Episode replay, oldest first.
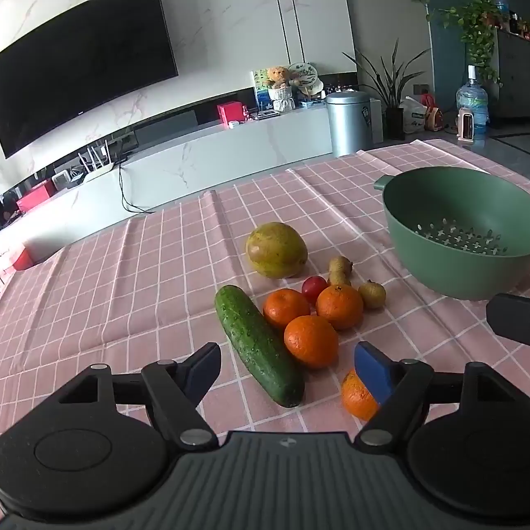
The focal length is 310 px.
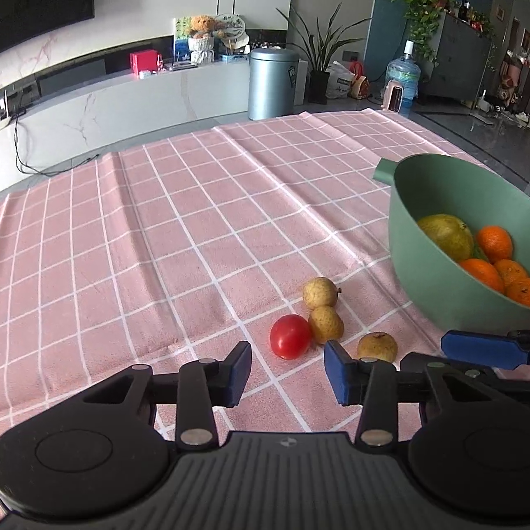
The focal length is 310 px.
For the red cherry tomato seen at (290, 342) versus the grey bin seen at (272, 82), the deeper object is the grey bin.
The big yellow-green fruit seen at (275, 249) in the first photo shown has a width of 6.6 cm.
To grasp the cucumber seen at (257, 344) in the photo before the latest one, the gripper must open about 3.8 cm.
